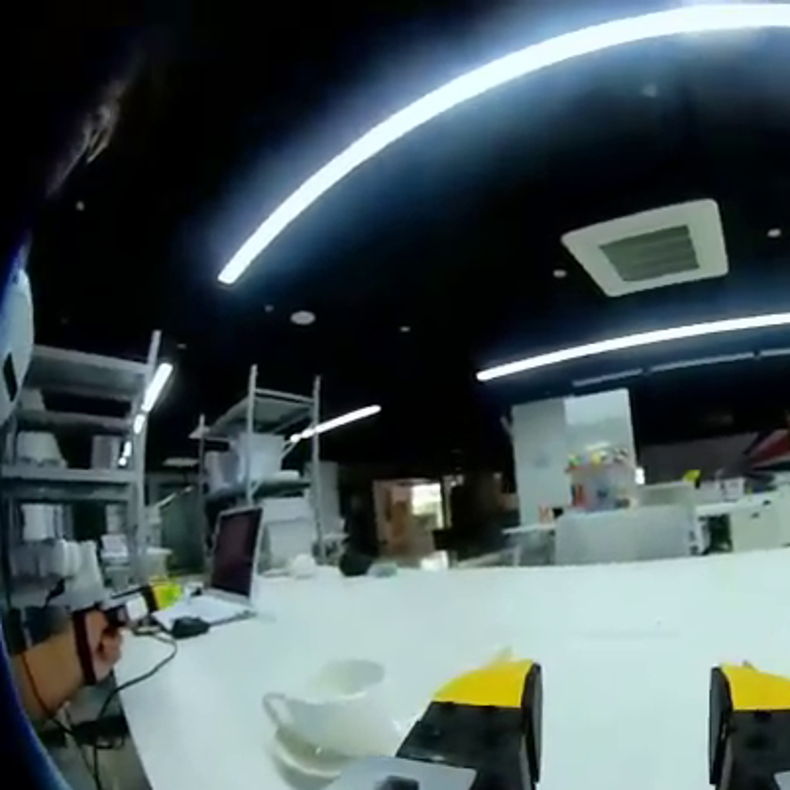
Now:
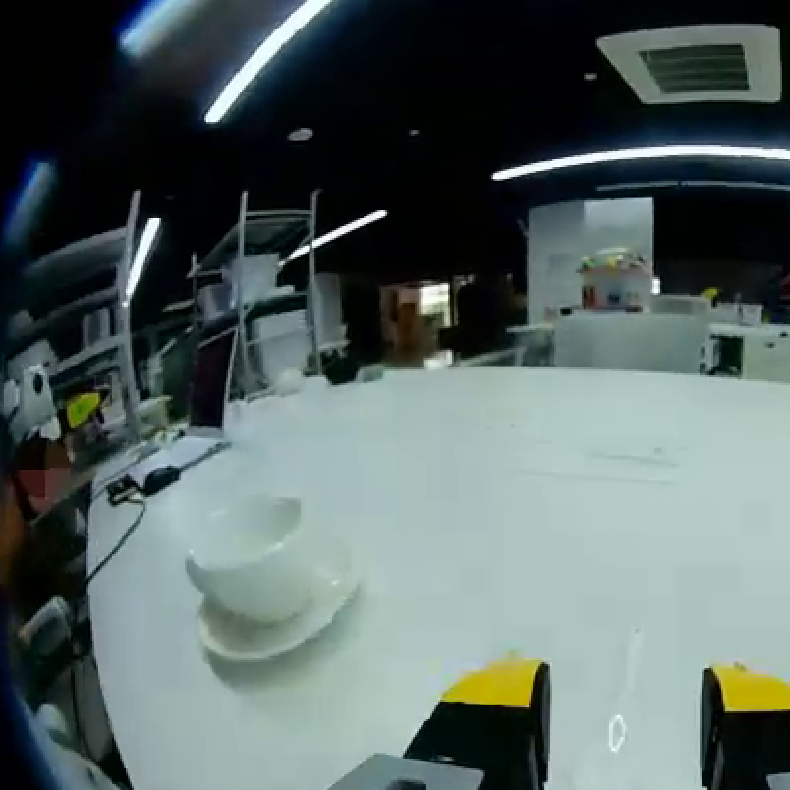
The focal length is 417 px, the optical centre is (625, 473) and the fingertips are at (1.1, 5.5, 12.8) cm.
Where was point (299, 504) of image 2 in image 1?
[375, 664]
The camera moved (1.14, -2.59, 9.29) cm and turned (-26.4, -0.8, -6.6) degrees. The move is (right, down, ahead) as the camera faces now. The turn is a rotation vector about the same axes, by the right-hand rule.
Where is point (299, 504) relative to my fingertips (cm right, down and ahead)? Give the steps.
Match in image 1: (375, 664)
Lens distortion: too large to triangulate
Depth ~ 22.2 cm
Right of the camera ~ -22.5 cm
Down from the camera ~ 2.1 cm
From the fingertips = (right, down, depth) - fingertips = (-22.5, 2.1, 22.2) - (1.1, 5.5, 12.8) = (-23.6, -3.4, 9.4) cm
Between the fingers? no
